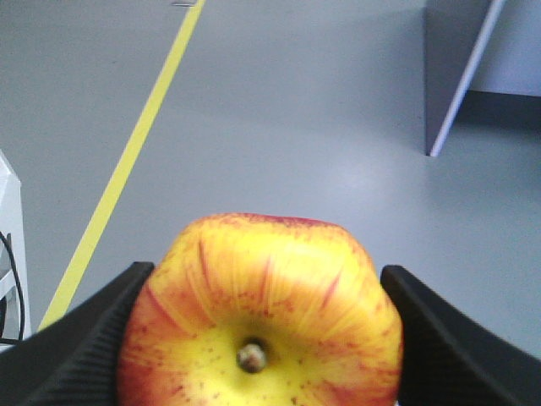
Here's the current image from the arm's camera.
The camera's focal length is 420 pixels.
Of the two, the spot at pixel (63, 137) and the spot at pixel (199, 369), which is closest to the camera?
=> The spot at pixel (199, 369)
Next, the distance between the spot at pixel (376, 179) and the apple @ (258, 321). Report lengths in centimetres.
=> Approx. 132.9 cm
Is the distance from the camera to the spot at pixel (376, 179) smaller than the distance from the camera to the spot at pixel (179, 316)? Return a boolean.
=> False
